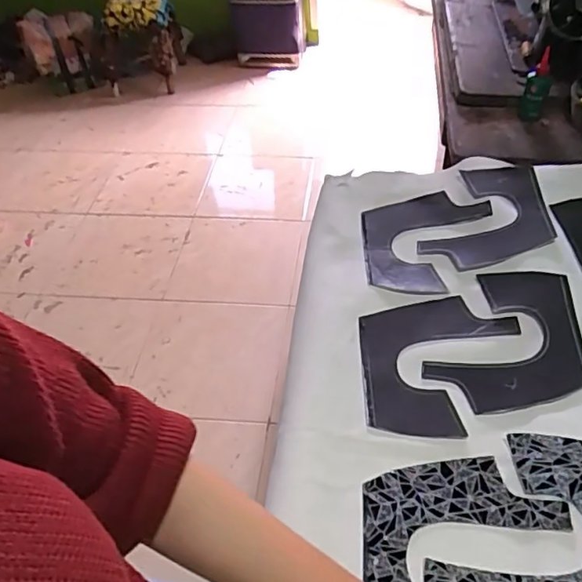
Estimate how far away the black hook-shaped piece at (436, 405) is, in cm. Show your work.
Edges: (359, 332), (520, 332)
Actual span: about 18.4 cm
Span in pixels = 520 - 359 = 161 px
Focal length: about 550 px
Depth = focal length * actual span / span in pixels = 550 * 18.4 / 161 = 62.9 cm
